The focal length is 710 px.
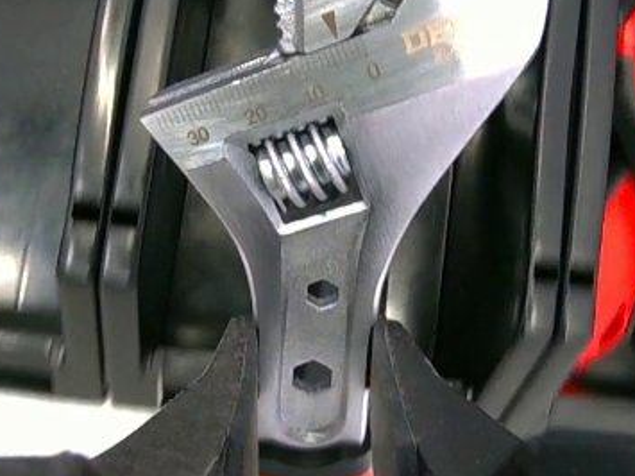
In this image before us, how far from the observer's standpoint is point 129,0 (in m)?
0.17

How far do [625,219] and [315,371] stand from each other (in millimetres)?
154

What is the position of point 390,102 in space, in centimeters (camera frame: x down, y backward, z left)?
(-2.0, -10.6, -1.1)

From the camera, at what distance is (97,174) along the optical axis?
17.2cm

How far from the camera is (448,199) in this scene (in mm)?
256

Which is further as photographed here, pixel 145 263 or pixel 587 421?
pixel 587 421

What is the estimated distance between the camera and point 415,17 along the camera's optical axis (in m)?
0.10

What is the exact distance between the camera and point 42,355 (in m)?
0.20

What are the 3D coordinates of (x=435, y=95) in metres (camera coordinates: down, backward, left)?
(-0.021, -0.105, -0.018)

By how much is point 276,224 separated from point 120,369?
0.10m

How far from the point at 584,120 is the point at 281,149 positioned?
10.9 centimetres

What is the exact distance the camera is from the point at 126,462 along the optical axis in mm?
76

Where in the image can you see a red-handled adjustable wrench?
[362,59]

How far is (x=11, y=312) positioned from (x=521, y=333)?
0.17 meters

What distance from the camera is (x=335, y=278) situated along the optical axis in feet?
0.42

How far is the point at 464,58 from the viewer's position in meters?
0.10

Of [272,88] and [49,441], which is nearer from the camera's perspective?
[272,88]

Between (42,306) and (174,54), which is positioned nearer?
(174,54)
